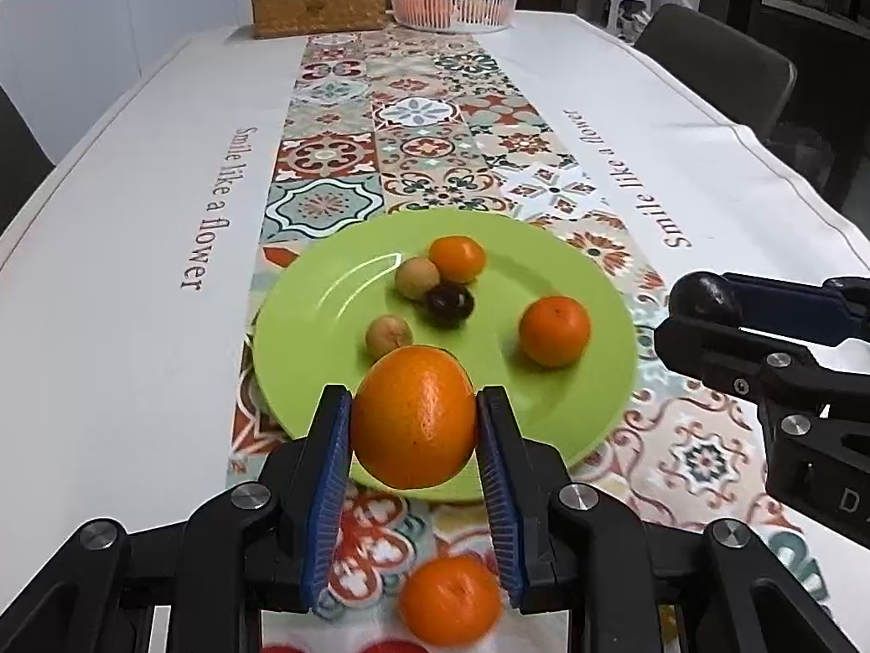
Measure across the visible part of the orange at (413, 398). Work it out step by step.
Physical span ≈ 3.3 cm
Edge pixels: (413, 345), (413, 489)
Span in the image = 489 - 345 = 144 px
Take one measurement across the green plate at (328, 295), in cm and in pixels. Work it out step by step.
Physical span ≈ 22.0 cm
Edge pixels: (260, 311), (636, 350)
Span in the image = √((636 - 260)² + (350 - 311)²) = 378 px
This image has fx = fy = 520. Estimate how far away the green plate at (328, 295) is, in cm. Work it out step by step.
Depth = focal length × physical span / span in the image = 520 × 22.0 / 378 = 30.3 cm
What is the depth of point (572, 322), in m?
0.268
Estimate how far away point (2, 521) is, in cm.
19.4
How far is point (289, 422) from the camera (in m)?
0.238
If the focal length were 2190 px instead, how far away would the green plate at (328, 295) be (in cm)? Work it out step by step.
Depth = focal length × physical span / span in the image = 2190 × 22.0 / 378 = 127.5 cm
